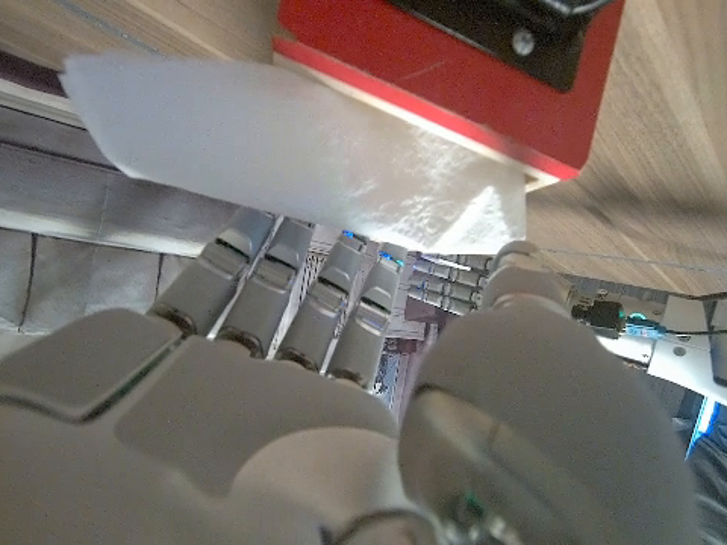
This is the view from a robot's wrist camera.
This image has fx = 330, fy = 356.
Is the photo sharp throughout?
No, it's grainy and soft, with the nearest parts of the hand out of focus.
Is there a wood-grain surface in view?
Yes, a surface with wood grain is visible.
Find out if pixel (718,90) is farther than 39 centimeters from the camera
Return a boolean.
False
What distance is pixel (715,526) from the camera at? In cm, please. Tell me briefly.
87.1 centimeters or so.
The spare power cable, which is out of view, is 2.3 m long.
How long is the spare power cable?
2.3 m
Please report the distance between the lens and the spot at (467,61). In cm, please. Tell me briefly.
Approximately 11.2 centimeters.
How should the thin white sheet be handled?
Pinch it lightly and move it slowly so it doesn't tear or crumple.
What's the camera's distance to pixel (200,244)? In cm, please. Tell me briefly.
60.3 centimeters from the camera.
